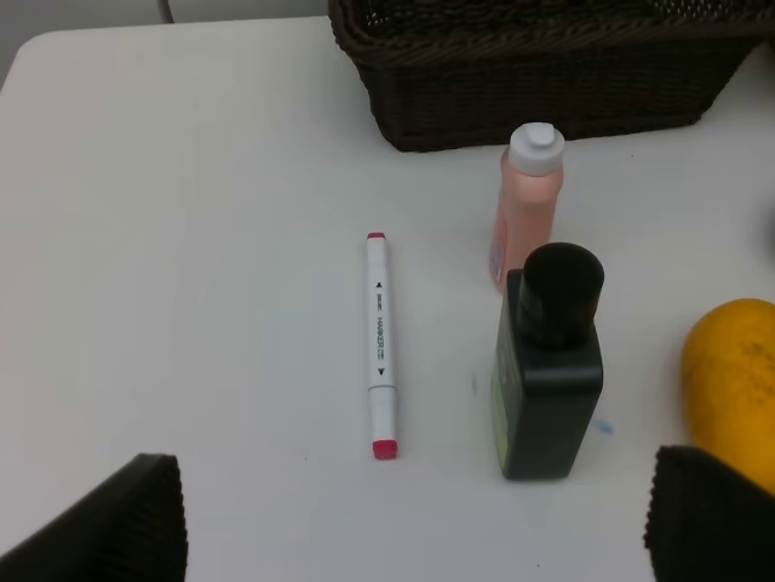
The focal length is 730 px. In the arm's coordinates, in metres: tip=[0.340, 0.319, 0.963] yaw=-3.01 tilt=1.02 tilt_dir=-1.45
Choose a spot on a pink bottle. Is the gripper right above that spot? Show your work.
Pink bottle: at (528, 205)
Where the gripper would land: below the picture
Offset right in the picture ≈ 0.074 m
Offset up in the picture ≈ 0.216 m
Picture right, in the arm's axes = (cos(yaw), sin(yaw)) = (cos(-3.01), sin(-3.01)) = (-0.991, -0.131)
Picture up, in the arm's axes = (-sin(yaw), cos(yaw)) = (0.131, -0.991)
Move = offset right · picture right + offset up · picture up = 0.074 · (-0.991, -0.131) + 0.216 · (0.131, -0.991) = (-0.045, -0.224) m
New position = tip + move = (0.340, 0.319) + (-0.045, -0.224) = (0.295, 0.095) m
Length of the move = √((-0.045)² + (-0.224)²) = 0.228 m
Lined up (within 0.02 m)? 0.228 ≥ 0.02, so no
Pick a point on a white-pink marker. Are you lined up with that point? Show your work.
White-pink marker: at (380, 347)
Where the gripper would land: below the picture
Offset right in the picture ≈ -0.004 m
Offset up in the picture ≈ 0.168 m
Picture right, in the arm's axes = (cos(yaw), sin(yaw)) = (cos(-3.01), sin(-3.01)) = (-0.991, -0.131)
Picture up, in the arm's axes = (-sin(yaw), cos(yaw)) = (0.131, -0.991)
Move = offset right · picture right + offset up · picture up = -0.004 · (-0.991, -0.131) + 0.168 · (0.131, -0.991) = (0.026, -0.166) m
New position = tip + move = (0.340, 0.319) + (0.026, -0.166) = (0.366, 0.153) m
Length of the move = √(0.026² + (-0.166)²) = 0.168 m
Lined up (within 0.02 m)? 0.168 ≥ 0.02, so no
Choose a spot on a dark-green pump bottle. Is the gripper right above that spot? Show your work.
Dark-green pump bottle: at (550, 363)
Where the gripper would land: below the picture
Offset right in the picture ≈ 0.065 m
Offset up in the picture ≈ 0.103 m
Picture right, in the arm's axes = (cos(yaw), sin(yaw)) = (cos(-3.01), sin(-3.01)) = (-0.991, -0.131)
Picture up, in the arm's axes = (-sin(yaw), cos(yaw)) = (0.131, -0.991)
Move = offset right · picture right + offset up · picture up = 0.065 · (-0.991, -0.131) + 0.103 · (0.131, -0.991) = (-0.051, -0.111) m
New position = tip + move = (0.340, 0.319) + (-0.051, -0.111) = (0.289, 0.208) m
Length of the move = √((-0.051)² + (-0.111)²) = 0.122 m
Lined up (within 0.02 m)? 0.122 ≥ 0.02, so no
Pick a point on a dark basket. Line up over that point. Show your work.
Dark basket: at (533, 73)
Where the gripper would land: below the picture
Offset right in the picture ≈ 0.092 m
Offset up in the picture ≈ 0.338 m
Picture right, in the arm's axes = (cos(yaw), sin(yaw)) = (cos(-3.01), sin(-3.01)) = (-0.991, -0.131)
Picture up, in the arm's axes = (-sin(yaw), cos(yaw)) = (0.131, -0.991)
Move = offset right · picture right + offset up · picture up = 0.092 · (-0.991, -0.131) + 0.338 · (0.131, -0.991) = (-0.047, -0.347) m
New position = tip + move = (0.340, 0.319) + (-0.047, -0.347) = (0.293, -0.028) m
Length of the move = √((-0.047)² + (-0.347)²) = 0.350 m
Lined up already (within 0.02 m)? 0.350 ≥ 0.02, so no
